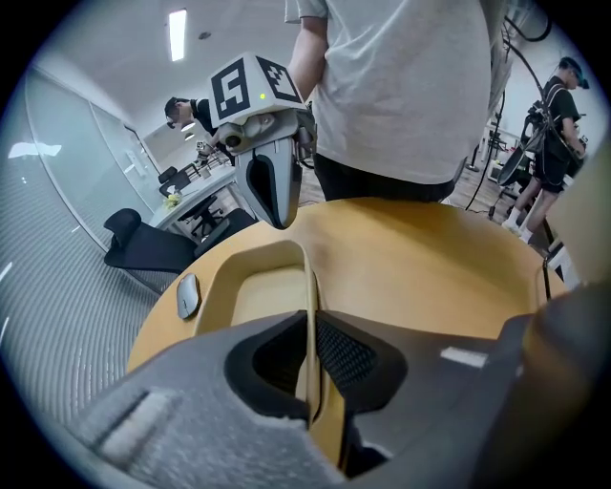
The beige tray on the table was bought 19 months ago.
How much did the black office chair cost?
Can't tell from the photo.
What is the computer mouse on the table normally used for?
It is used to move the pointer and click on things on a computer screen.
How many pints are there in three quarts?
There are six pints in three quarts.
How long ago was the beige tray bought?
19 months ago.
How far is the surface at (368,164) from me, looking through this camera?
25.4 centimeters
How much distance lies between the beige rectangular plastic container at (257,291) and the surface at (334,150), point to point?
30.7 centimeters
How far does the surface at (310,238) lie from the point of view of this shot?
26.9 centimeters
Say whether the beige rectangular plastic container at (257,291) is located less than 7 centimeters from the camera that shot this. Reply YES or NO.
NO
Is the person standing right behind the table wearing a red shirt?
No, that person's shirt is light grey.
